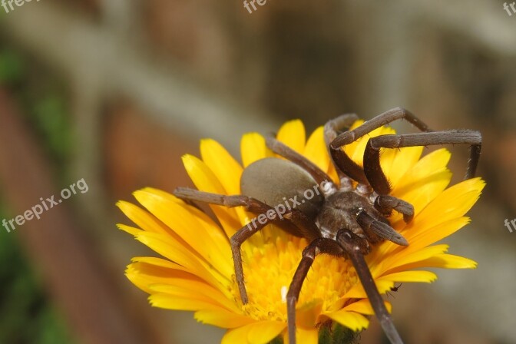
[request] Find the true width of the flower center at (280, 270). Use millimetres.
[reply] 15 millimetres or so.
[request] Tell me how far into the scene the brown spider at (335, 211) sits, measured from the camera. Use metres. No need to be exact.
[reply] The brown spider at (335, 211) sits about 0.15 metres away.
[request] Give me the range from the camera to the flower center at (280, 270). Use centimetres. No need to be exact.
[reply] About 15 centimetres from the camera.
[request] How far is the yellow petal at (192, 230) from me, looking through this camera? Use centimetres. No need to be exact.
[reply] 14 centimetres or so.
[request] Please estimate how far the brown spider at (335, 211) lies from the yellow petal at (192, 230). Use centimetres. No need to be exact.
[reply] Estimated: 2 centimetres.
